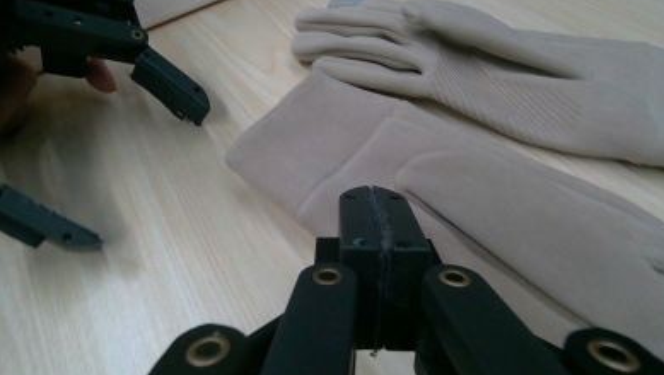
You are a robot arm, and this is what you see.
point column 605, row 14 observed depth: 22.8 centimeters
foreground pick, point column 425, row 193 vs point column 28, row 70: Point column 425, row 193
sensor-to-point column 45, row 169 distance: 20.1 centimeters
point column 176, row 31–point column 28, row 70 distance: 9.8 centimeters
spatial distance point column 40, row 309 to point column 425, row 193: 17.0 centimeters
